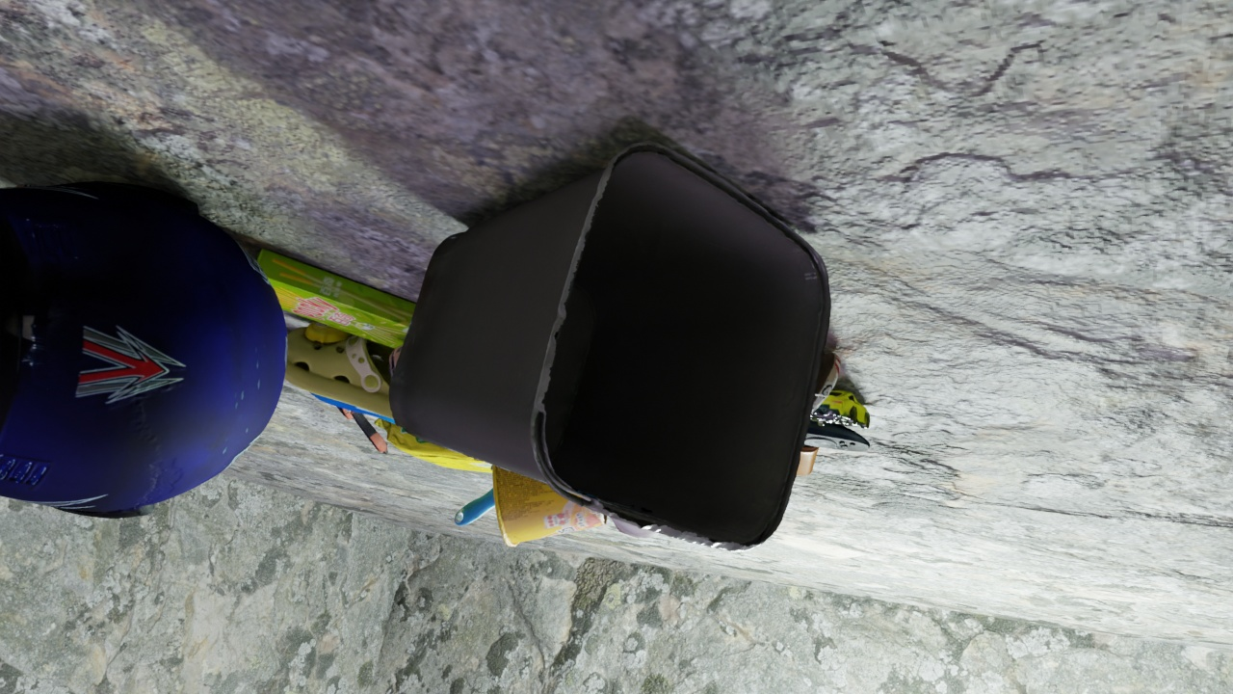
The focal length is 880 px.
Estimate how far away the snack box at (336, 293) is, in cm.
81.3
